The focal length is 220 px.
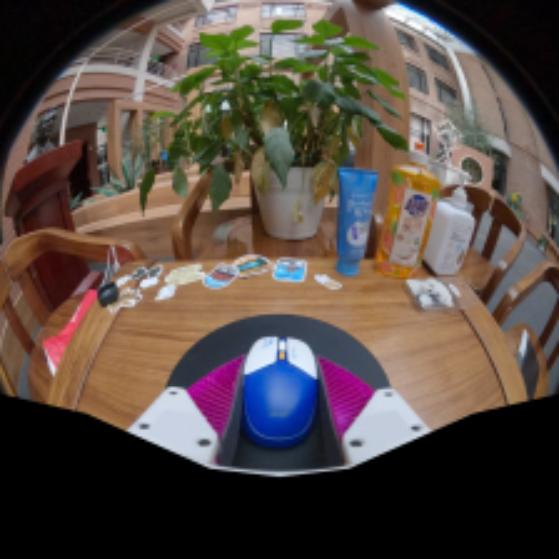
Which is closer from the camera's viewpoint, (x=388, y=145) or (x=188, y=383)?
(x=188, y=383)

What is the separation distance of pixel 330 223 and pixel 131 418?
964 millimetres

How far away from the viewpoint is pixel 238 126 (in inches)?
20.88

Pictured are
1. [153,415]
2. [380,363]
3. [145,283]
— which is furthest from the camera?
[145,283]

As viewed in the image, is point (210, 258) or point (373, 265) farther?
point (210, 258)

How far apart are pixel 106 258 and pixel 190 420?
0.613 m

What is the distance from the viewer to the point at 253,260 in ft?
1.180

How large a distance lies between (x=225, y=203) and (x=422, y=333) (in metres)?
1.308

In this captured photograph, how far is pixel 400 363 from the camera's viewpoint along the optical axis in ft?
0.644

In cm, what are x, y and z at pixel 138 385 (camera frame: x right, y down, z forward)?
(-14.6, 11.0, 16.9)

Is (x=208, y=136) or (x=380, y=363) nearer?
(x=380, y=363)

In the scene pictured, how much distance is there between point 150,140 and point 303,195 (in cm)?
609.8

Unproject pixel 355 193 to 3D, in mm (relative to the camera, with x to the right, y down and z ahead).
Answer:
(99, -111, 258)

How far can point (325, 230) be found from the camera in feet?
2.858

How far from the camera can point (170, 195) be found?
62.34 inches

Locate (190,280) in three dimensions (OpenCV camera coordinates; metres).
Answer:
(-0.135, 0.003, 0.314)

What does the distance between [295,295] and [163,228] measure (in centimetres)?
136.3

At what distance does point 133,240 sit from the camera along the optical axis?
4.458ft

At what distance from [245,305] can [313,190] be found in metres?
0.515

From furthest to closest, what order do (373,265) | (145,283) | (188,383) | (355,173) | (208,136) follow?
(208,136) → (373,265) → (145,283) → (355,173) → (188,383)

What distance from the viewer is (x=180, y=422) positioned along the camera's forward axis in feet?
0.233

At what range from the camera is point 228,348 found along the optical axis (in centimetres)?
21.7

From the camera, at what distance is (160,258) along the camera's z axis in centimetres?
140.8
